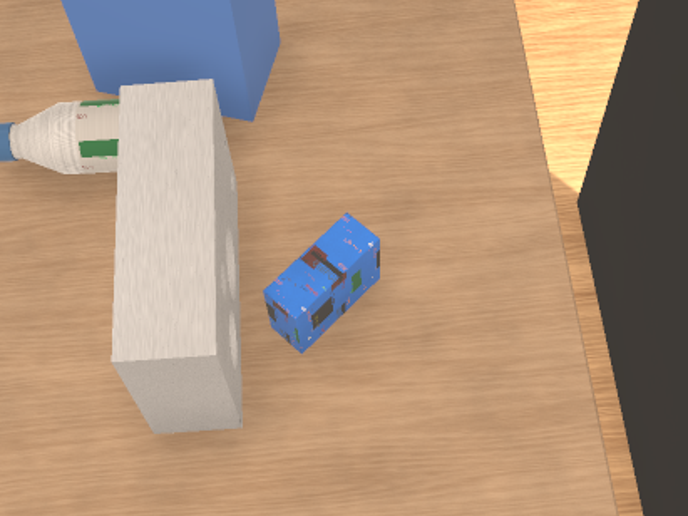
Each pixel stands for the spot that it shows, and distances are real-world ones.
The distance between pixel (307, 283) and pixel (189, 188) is 107 millimeters.
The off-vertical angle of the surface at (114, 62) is 0 deg.
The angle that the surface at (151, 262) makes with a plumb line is 90 deg.
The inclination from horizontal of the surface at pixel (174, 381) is 90 deg.
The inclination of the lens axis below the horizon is 63 deg.
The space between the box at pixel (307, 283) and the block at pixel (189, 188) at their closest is 23 millimeters.
